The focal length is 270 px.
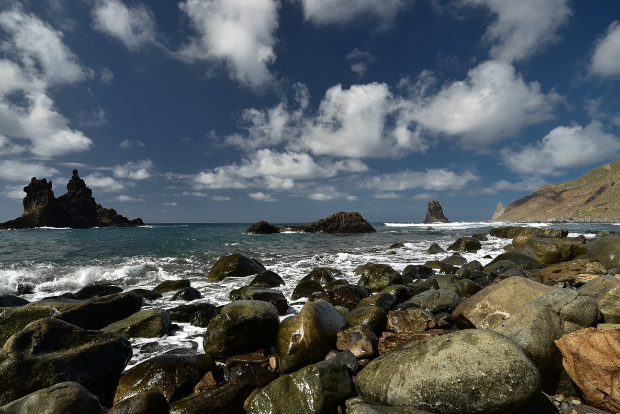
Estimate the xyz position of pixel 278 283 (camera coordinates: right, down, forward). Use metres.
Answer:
(-1.42, 3.37, 11.69)

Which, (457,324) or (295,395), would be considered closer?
(295,395)

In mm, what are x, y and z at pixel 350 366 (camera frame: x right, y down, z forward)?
(681, 2753, 4629)

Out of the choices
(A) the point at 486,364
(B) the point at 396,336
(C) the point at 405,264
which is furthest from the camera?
(C) the point at 405,264

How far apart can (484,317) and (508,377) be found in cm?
289

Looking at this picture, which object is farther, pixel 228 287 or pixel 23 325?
pixel 228 287

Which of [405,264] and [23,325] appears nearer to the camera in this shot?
[23,325]

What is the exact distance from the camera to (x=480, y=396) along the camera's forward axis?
9.61 feet

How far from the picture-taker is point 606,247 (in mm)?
12120

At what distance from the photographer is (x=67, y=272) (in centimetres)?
1373

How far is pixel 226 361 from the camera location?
5337mm

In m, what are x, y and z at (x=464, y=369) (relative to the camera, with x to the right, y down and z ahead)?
(1.74, 1.84, 3.07)

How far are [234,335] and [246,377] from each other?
35.4 inches

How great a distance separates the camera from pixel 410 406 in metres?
3.13

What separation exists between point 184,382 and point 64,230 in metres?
92.5

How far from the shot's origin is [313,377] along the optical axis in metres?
3.98

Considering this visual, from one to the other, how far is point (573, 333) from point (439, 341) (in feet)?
6.03

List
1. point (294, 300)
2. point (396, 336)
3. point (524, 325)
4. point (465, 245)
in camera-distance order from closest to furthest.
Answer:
point (524, 325) → point (396, 336) → point (294, 300) → point (465, 245)

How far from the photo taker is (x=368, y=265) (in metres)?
11.8

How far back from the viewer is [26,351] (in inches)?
171

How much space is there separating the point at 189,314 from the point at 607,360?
8447 millimetres

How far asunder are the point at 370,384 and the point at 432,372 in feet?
2.90

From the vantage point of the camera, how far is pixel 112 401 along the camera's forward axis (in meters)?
4.37
